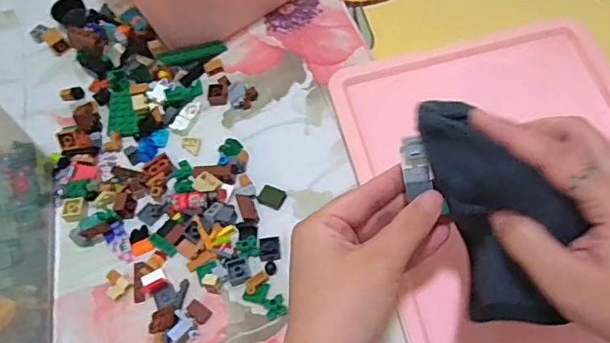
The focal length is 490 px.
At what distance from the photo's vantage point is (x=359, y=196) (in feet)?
0.960

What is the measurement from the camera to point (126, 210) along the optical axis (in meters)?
0.415

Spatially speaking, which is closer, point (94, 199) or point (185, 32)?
point (94, 199)

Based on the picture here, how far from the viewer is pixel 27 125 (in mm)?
486

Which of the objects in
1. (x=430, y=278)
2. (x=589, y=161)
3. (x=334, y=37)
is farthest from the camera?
(x=334, y=37)

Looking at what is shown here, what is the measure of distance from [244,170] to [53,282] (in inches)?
6.63

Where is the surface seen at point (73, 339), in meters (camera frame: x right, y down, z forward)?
(-0.166, 0.123, 0.377)

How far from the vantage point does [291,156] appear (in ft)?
1.377

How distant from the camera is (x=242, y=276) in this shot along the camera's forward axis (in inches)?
14.59

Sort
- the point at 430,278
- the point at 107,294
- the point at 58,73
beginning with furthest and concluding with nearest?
1. the point at 58,73
2. the point at 107,294
3. the point at 430,278

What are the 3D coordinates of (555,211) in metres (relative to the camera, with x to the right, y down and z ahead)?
(0.132, 0.021, 0.246)

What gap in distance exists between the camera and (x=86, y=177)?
44.5 cm

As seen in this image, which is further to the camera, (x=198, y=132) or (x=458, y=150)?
(x=198, y=132)

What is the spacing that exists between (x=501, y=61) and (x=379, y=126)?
0.129m

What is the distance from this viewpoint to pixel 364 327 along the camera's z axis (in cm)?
24.5

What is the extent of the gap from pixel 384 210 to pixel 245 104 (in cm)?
19.8

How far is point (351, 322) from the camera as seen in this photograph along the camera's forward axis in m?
0.246

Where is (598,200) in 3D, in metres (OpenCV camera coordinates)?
(0.145, 0.014, 0.228)

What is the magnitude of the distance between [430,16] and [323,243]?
0.305 meters

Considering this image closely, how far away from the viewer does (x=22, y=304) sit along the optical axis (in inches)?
14.40

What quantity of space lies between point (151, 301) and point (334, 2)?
0.322m

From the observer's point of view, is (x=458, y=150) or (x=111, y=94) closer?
(x=458, y=150)

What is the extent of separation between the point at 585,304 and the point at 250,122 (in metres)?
0.306
